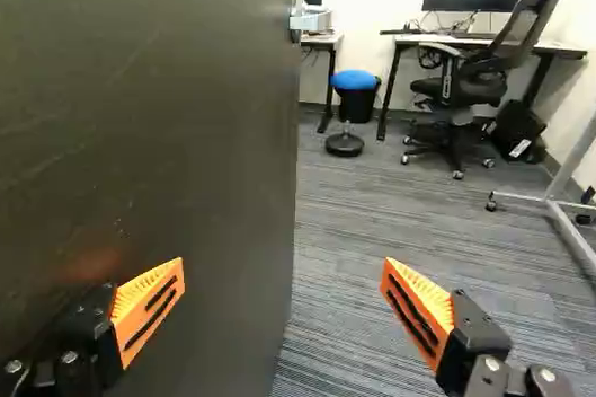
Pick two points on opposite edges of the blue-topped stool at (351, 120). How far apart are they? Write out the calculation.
Physical size ≈ 59.7 cm
Edges: (349, 156), (356, 70)
Size in the image = √((356 - 349)² + (156 - 70)²) = 86 px
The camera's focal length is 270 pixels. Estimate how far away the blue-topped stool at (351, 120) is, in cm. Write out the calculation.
Distance from the camera = focal length · physical size / size in the image = 270 · 59.7 / 86 = 187.4 cm
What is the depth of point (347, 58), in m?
2.638
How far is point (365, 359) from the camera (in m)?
0.944
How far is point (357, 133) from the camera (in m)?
2.492
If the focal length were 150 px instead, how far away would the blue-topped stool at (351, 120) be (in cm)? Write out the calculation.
Distance from the camera = focal length · physical size / size in the image = 150 · 59.7 / 86 = 104.1 cm
